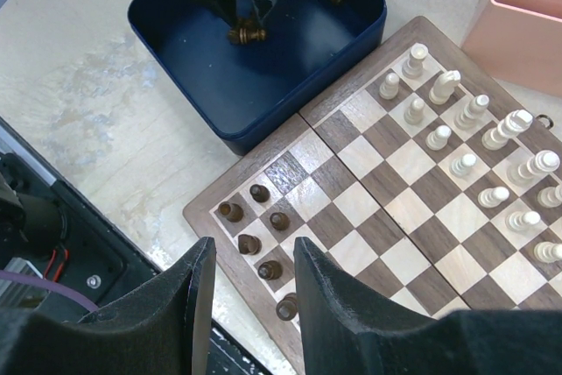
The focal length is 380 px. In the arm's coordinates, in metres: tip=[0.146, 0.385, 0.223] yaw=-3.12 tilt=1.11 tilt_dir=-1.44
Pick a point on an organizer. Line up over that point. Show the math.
Organizer: pixel (544, 41)
Going straight down, the gripper lands at: (302, 265)
Error right in the image ≈ 0.191 m
Error up in the image ≈ 0.161 m
Image right, in the arm's axes = (cos(yaw), sin(yaw)) = (cos(-3.12), sin(-3.12)) = (-1.000, -0.022)
Image up, in the arm's axes = (-sin(yaw), cos(yaw)) = (0.022, -1.000)
Move = error right · image right + error up · image up = 0.191 · (-1.000, -0.022) + 0.161 · (0.022, -1.000) = (-0.187, -0.165) m
Target = tip + move = (0.146, 0.385) + (-0.187, -0.165) = (-0.041, 0.220) m
Length of the move = √((-0.187)² + (-0.165)²) = 0.249 m
Already lined up (within 0.02 m)? 0.249 ≥ 0.02, so no
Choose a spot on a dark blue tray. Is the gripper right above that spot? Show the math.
Dark blue tray: pixel (247, 85)
Going straight down, the gripper lands at: (302, 265)
Error right in the image ≈ -0.053 m
Error up in the image ≈ 0.183 m
Image right, in the arm's axes = (cos(yaw), sin(yaw)) = (cos(-3.12), sin(-3.12)) = (-1.000, -0.022)
Image up, in the arm's axes = (-sin(yaw), cos(yaw)) = (0.022, -1.000)
Move = error right · image right + error up · image up = -0.053 · (-1.000, -0.022) + 0.183 · (0.022, -1.000) = (0.057, -0.182) m
Target = tip + move = (0.146, 0.385) + (0.057, -0.182) = (0.203, 0.203) m
Length of the move = √(0.057² + (-0.182)²) = 0.191 m
Lined up (within 0.02 m)? 0.191 ≥ 0.02, so no
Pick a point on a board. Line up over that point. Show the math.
Board: pixel (368, 193)
Going straight down, the gripper lands at: (302, 265)
Error right in the image ≈ 0.058 m
Error up in the image ≈ 0.061 m
Image right, in the arm's axes = (cos(yaw), sin(yaw)) = (cos(-3.12), sin(-3.12)) = (-1.000, -0.022)
Image up, in the arm's axes = (-sin(yaw), cos(yaw)) = (0.022, -1.000)
Move = error right · image right + error up · image up = 0.058 · (-1.000, -0.022) + 0.061 · (0.022, -1.000) = (-0.057, -0.062) m
Target = tip + move = (0.146, 0.385) + (-0.057, -0.062) = (0.089, 0.323) m
Length of the move = √((-0.057)² + (-0.062)²) = 0.084 m
Already lined up (within 0.02 m)? 0.084 ≥ 0.02, so no
